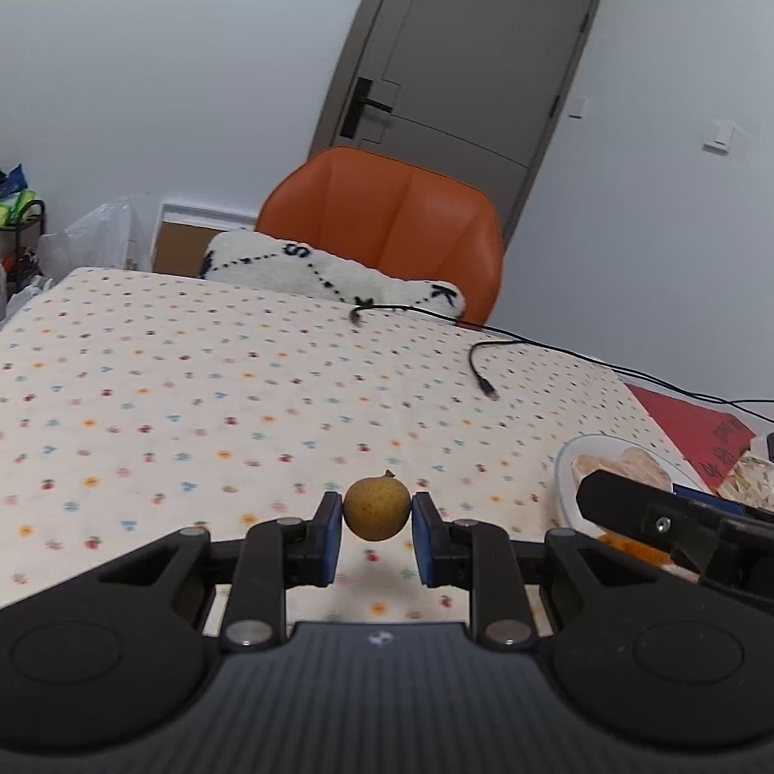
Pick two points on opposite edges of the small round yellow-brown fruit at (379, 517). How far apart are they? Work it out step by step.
Real size ~ 2.2 cm
Edges: (367, 478), (387, 539)
Size in the image = sqrt((387 - 367)**2 + (539 - 478)**2) = 64 px
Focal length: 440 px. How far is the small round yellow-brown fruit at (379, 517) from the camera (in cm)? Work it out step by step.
Distance from the camera = focal length * real size / size in the image = 440 * 2.2 / 64 = 15.1 cm
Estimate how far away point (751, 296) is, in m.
0.719
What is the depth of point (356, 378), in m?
0.358
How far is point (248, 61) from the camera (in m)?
1.134
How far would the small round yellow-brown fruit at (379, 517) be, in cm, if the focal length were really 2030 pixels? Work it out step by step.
Distance from the camera = focal length * real size / size in the image = 2030 * 2.2 / 64 = 69.8 cm
